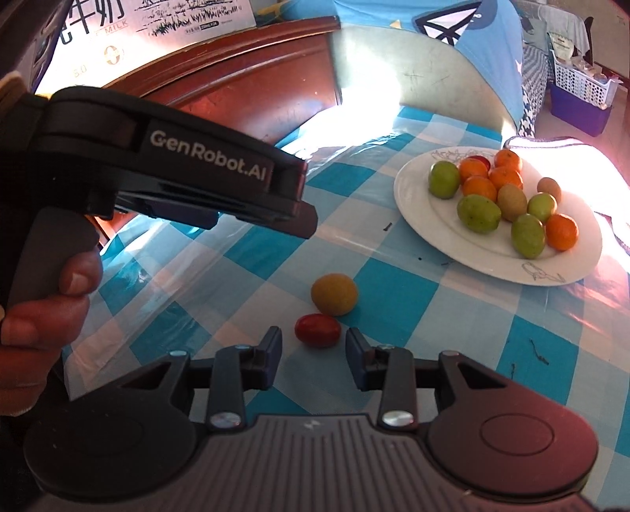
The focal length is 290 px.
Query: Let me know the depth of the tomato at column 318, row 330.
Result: approximately 0.164 m
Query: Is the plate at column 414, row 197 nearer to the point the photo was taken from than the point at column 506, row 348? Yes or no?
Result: no
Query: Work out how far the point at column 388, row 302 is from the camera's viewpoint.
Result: approximately 0.184 m
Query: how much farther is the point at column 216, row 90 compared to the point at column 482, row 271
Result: approximately 0.138 m
